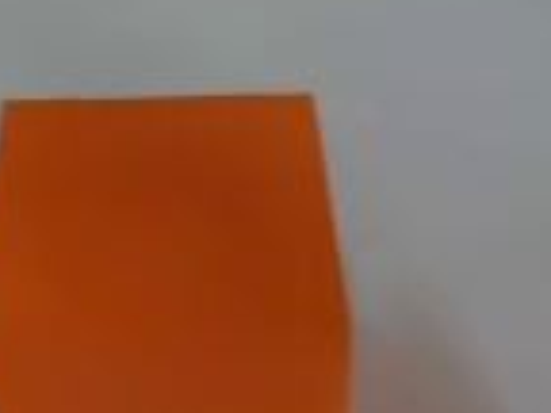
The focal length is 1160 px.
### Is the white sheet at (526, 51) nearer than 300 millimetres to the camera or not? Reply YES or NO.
NO

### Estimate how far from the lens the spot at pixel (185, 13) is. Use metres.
0.490 metres

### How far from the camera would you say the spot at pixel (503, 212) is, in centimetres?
39.8 centimetres

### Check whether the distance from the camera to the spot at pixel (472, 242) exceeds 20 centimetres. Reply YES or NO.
YES

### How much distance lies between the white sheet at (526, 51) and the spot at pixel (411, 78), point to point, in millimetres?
48 millimetres

